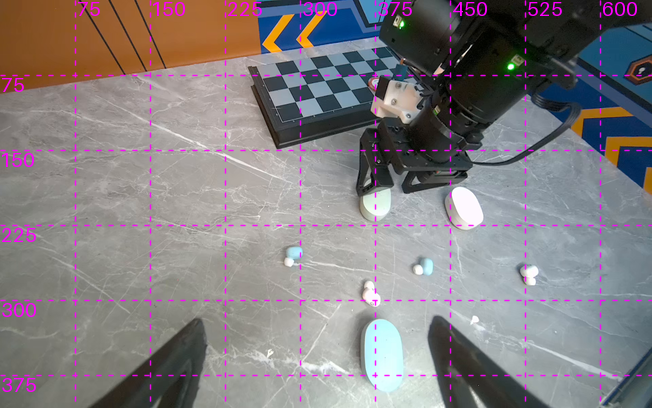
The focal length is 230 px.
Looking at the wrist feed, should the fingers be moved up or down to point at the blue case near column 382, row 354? down
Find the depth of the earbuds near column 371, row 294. roughly 27.2 cm
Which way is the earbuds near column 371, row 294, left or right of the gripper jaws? right
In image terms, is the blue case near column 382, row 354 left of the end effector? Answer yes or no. no
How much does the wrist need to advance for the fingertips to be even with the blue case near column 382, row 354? roughly 8.0 cm
